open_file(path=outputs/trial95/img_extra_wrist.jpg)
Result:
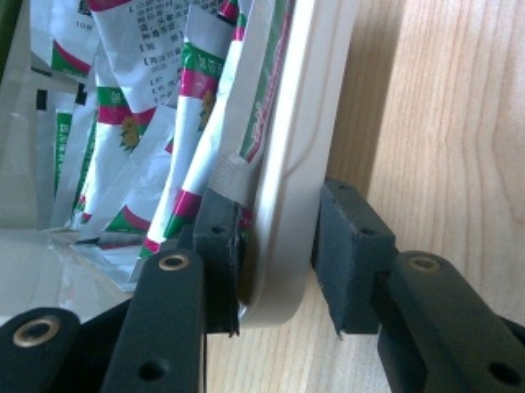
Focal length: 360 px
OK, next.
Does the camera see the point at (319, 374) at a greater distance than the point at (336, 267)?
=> yes
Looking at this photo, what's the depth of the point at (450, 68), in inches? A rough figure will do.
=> ~5 in
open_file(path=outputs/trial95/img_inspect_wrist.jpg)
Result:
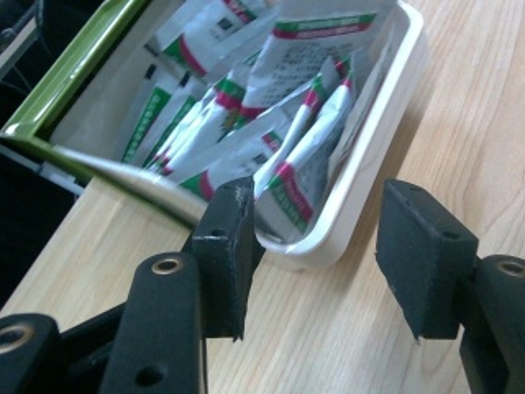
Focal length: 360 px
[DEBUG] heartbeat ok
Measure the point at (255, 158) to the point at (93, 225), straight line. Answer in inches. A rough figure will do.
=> ~12 in
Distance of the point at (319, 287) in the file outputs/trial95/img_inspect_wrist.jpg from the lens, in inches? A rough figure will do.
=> ~7 in
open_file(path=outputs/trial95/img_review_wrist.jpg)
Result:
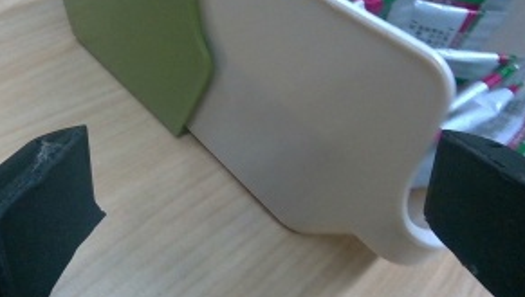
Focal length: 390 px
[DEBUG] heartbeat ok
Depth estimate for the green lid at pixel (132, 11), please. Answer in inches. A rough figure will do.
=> ~7 in
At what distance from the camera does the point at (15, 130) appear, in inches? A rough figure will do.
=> ~8 in
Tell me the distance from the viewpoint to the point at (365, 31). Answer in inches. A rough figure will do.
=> ~3 in
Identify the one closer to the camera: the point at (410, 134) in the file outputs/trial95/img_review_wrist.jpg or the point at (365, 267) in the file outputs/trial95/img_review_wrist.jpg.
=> the point at (410, 134) in the file outputs/trial95/img_review_wrist.jpg
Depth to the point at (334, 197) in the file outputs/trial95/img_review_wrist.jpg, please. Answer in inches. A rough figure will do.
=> ~5 in
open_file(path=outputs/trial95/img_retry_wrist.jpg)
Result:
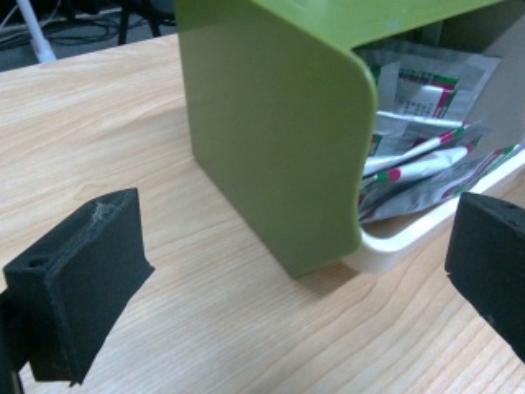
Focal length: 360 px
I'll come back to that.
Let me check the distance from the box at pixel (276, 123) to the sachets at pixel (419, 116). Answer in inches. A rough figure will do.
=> ~4 in
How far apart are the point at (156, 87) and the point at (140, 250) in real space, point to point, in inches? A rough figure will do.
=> ~10 in
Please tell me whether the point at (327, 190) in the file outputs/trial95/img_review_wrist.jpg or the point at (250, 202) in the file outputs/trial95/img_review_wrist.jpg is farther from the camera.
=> the point at (250, 202) in the file outputs/trial95/img_review_wrist.jpg
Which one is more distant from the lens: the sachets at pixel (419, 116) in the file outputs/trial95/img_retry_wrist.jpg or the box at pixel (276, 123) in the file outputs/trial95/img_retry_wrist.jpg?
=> the sachets
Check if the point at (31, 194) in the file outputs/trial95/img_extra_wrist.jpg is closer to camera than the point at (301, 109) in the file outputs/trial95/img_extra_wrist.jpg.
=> no
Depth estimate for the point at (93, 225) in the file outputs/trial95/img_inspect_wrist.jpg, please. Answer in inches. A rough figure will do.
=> ~16 in
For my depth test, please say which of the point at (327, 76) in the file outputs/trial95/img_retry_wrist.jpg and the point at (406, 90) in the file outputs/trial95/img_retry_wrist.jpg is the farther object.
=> the point at (406, 90) in the file outputs/trial95/img_retry_wrist.jpg
